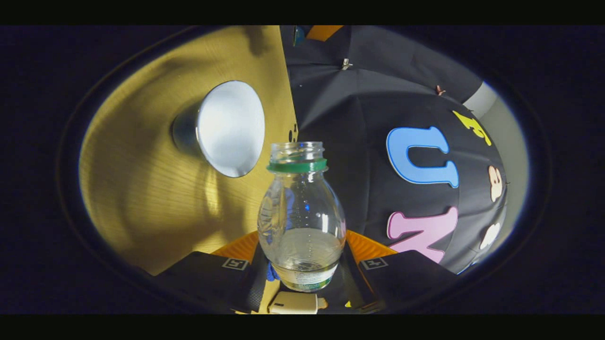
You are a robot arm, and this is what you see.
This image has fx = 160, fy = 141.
For the bottle at (301, 222) versus point (352, 108), the deeper object is point (352, 108).
The real-world distance between the bottle at (301, 222) and point (424, 186) is approximately five hundred twenty-eight millimetres.
Measured from the camera, point (344, 205) is five hundred one millimetres away.
The scene depth at point (345, 129) is six hundred fifteen millimetres.
